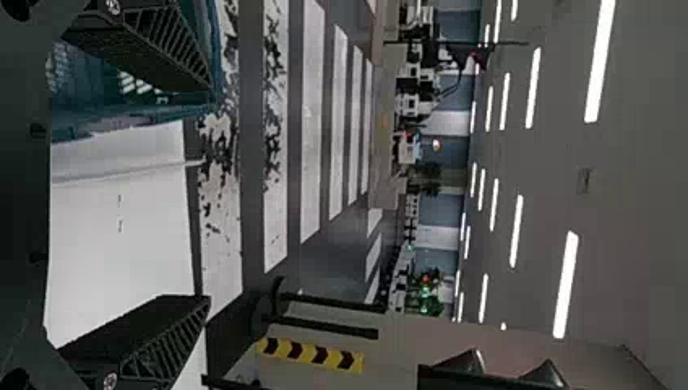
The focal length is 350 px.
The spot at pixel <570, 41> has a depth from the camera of 4342 mm.
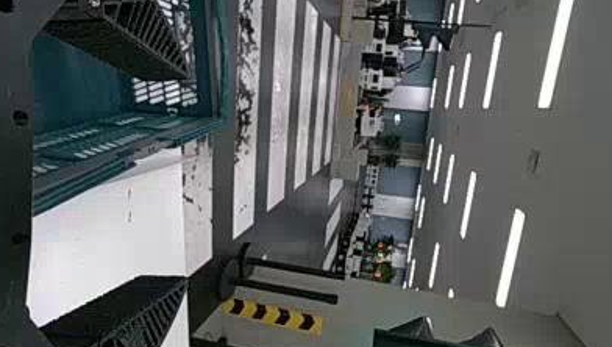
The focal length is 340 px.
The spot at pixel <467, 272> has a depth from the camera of 5561 mm.
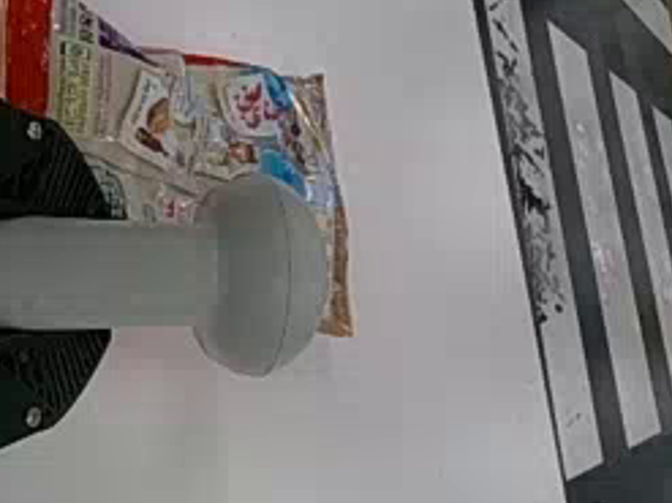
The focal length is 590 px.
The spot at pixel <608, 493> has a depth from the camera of 2588 mm.
